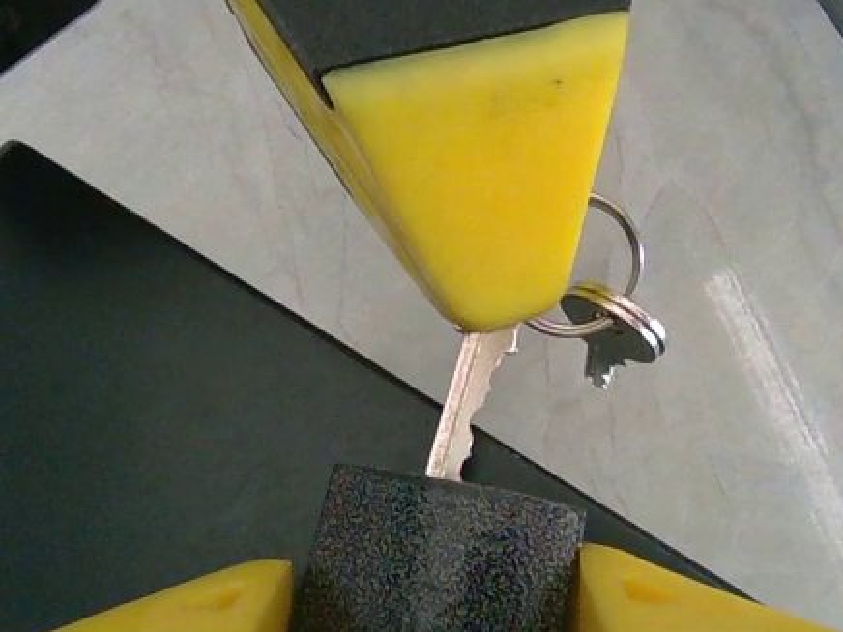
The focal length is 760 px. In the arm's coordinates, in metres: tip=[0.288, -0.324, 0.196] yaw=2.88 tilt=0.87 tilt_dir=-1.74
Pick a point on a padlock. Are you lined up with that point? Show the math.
Padlock: at (424, 588)
Spot straight below the gripper: (428, 598)
Gap right in the picture ≈ 0.001 m
Gap up in the picture ≈ 0.000 m
Picture right, in the arm's axes = (cos(yaw), sin(yaw)) = (cos(2.88), sin(2.88)) = (-0.966, 0.259)
Picture up, in the arm's axes = (-sin(yaw), cos(yaw)) = (-0.259, -0.966)
Move = gap right × picture right + gap up × picture up = 0.001 × (-0.966, 0.259) + 0.000 × (-0.259, -0.966) = (-0.001, 0.000) m
New position = tip + move = (0.288, -0.324) + (-0.001, 0.000) = (0.287, -0.324) m
Distance to move = √((-0.001)² + 0.000²) = 0.001 m
Lined up (within 0.02 m)? 0.001 < 0.02, so yes
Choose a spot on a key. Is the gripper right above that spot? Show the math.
Key: at (472, 402)
Spot straight below the gripper: (428, 598)
Gap right in the picture ≈ 0.007 m
Gap up in the picture ≈ 0.024 m
Picture right, in the arm's axes = (cos(yaw), sin(yaw)) = (cos(2.88), sin(2.88)) = (-0.966, 0.259)
Picture up, in the arm's axes = (-sin(yaw), cos(yaw)) = (-0.259, -0.966)
Move = gap right × picture right + gap up × picture up = 0.007 × (-0.966, 0.259) + 0.024 × (-0.259, -0.966) = (-0.013, -0.021) m
New position = tip + move = (0.288, -0.324) + (-0.013, -0.021) = (0.275, -0.345) m
Distance to move = √((-0.013)² + (-0.021)²) = 0.025 m
Lined up (within 0.02 m)? 0.025 ≥ 0.02, so no
